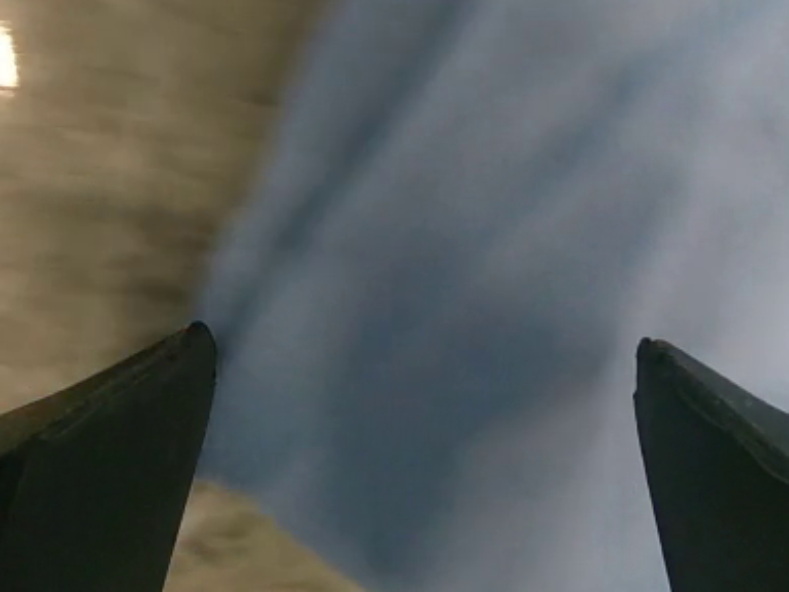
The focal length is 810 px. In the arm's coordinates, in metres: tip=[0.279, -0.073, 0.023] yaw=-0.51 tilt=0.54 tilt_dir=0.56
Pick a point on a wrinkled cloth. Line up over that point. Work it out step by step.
Wrinkled cloth: pixel (714, 56)
Spot straight below the gripper: (404, 316)
Error right in the picture ≈ 0.060 m
Error up in the picture ≈ 0.051 m
Picture right, in the arm's axes = (cos(yaw), sin(yaw)) = (cos(-0.51), sin(-0.51)) = (0.873, -0.488)
Picture up, in the arm's axes = (-sin(yaw), cos(yaw)) = (0.488, 0.873)
Move = error right × picture right + error up × picture up = 0.060 × (0.873, -0.488) + 0.051 × (0.488, 0.873) = (0.077, 0.015) m
Target = tip + move = (0.279, -0.073) + (0.077, 0.015) = (0.356, -0.058) m
Length of the move = √(0.077² + 0.015²) = 0.078 m
Already lined up (within 0.02 m)? 0.078 ≥ 0.02, so no
